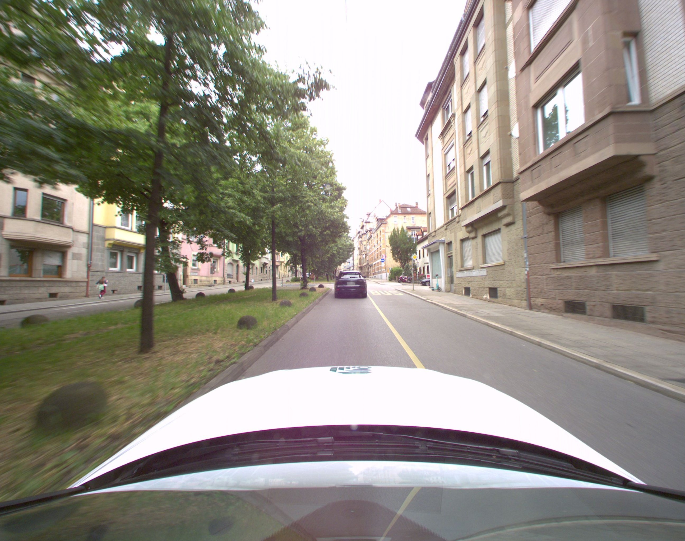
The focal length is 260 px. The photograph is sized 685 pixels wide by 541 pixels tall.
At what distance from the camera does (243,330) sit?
5852 mm

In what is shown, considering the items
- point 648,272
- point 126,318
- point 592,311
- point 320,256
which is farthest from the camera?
point 320,256

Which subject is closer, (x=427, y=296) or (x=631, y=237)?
(x=631, y=237)

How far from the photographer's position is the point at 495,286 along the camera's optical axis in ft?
38.9

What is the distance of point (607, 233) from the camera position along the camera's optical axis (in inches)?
264

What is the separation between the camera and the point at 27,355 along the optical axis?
13.3 ft

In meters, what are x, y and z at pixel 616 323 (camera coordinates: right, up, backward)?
(6.65, -1.34, -6.34)

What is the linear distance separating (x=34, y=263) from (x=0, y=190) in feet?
21.8

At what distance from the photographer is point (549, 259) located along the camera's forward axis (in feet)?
27.8

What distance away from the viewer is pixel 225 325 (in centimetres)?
642

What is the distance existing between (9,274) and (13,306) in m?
1.75

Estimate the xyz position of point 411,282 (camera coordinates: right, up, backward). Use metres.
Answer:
(9.34, -1.90, -37.26)

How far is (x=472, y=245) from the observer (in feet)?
45.9

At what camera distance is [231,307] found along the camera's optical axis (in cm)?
974

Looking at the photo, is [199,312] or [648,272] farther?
[199,312]

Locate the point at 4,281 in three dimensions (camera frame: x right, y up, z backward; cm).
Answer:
(-1807, -64, -1351)

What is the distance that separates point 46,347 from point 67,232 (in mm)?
17067

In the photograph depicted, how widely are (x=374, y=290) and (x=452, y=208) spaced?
8516 mm

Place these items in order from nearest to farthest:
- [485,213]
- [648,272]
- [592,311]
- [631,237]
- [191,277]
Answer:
[648,272]
[631,237]
[592,311]
[485,213]
[191,277]

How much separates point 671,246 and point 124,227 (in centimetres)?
2891

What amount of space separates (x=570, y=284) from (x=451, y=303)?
459 centimetres

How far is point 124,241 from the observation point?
788 inches

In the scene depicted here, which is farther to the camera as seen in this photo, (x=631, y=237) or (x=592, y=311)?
(x=592, y=311)
